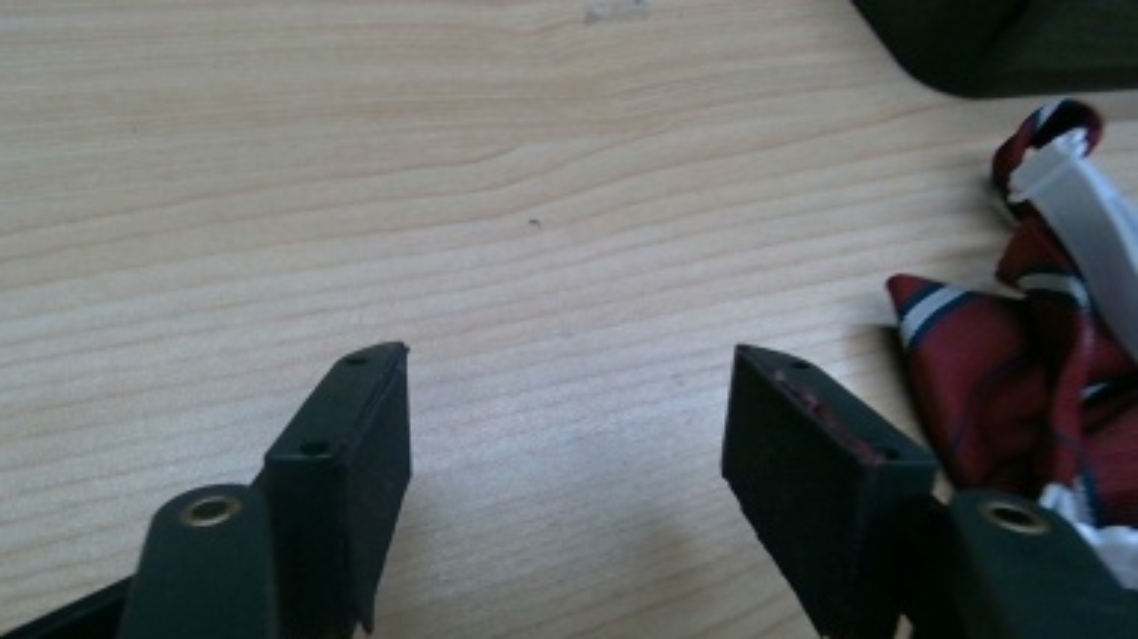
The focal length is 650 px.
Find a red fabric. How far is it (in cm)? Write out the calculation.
Location: (1020, 367)
Endpoints: (967, 292), (1104, 525)
Apparent size = sqrt((1104 - 967)**2 + (525 - 292)**2) = 270 px
True size ~ 4.9 cm
Distance = focal length * true size / apparent size = 650 * 4.9 / 270 = 11.8 cm
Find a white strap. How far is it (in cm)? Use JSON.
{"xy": [1062, 185], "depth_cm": 13.7}
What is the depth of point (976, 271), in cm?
15.6
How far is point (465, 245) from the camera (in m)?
0.15
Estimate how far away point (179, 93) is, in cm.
16.5
